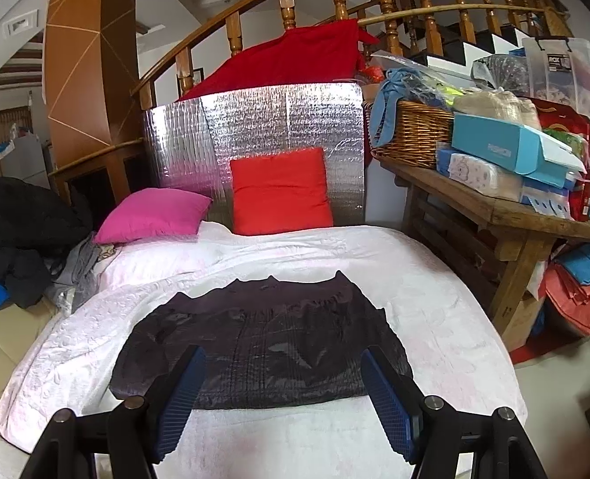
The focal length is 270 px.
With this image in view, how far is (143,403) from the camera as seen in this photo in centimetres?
6.4

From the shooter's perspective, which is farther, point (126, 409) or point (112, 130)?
point (112, 130)

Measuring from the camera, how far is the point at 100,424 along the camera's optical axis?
54mm

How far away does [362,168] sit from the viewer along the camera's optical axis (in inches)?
47.01

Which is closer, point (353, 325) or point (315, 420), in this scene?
point (315, 420)

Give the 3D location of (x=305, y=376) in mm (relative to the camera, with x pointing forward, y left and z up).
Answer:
(366, -18, -203)

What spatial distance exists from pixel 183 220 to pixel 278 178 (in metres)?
0.459

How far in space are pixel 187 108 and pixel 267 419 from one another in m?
1.206

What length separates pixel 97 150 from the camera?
90.3 centimetres

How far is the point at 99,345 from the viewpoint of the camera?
49.1 centimetres

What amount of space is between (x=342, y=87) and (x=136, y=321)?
113.5 cm

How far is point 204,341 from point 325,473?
0.998 feet

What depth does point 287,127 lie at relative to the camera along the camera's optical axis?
1130 millimetres

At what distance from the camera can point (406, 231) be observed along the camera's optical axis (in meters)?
1.315

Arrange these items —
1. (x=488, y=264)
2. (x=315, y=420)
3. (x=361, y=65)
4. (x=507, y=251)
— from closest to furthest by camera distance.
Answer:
(x=315, y=420), (x=507, y=251), (x=488, y=264), (x=361, y=65)

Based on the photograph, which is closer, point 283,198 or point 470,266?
point 470,266

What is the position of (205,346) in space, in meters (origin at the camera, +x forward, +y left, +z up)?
(0.423, 0.154, -0.182)

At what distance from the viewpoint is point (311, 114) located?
110.0 cm

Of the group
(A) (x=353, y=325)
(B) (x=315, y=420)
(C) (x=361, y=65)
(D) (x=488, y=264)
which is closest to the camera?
(B) (x=315, y=420)

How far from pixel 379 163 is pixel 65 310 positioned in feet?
4.661

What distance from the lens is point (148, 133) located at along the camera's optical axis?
1.084 metres

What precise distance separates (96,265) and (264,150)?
33.27 inches

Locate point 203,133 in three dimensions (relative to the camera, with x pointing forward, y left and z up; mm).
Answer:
(1120, 404, 495)
